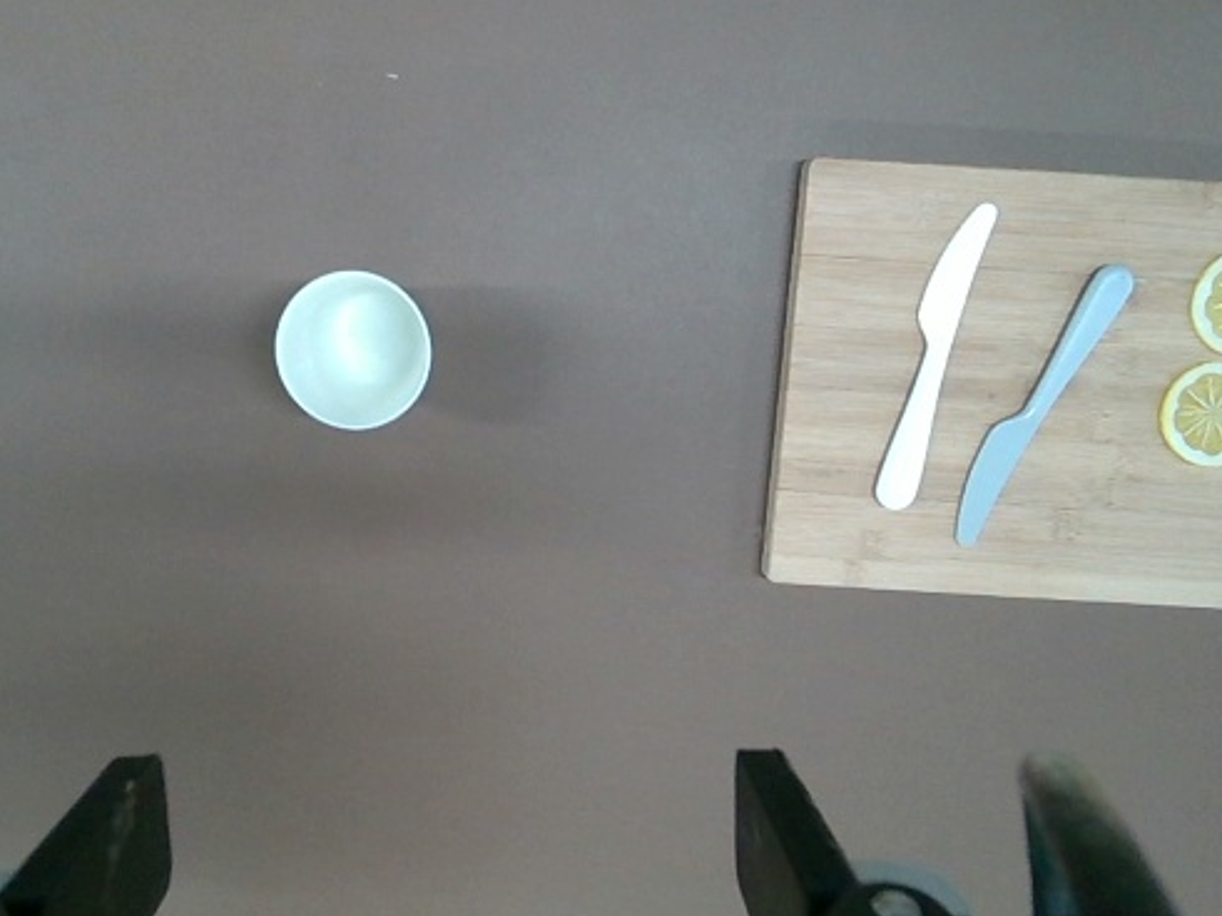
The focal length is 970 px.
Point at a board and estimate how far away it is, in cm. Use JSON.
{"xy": [1031, 382], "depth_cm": 53.2}
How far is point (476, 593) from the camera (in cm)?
56.7
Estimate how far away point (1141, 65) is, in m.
0.52
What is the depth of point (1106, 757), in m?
0.58
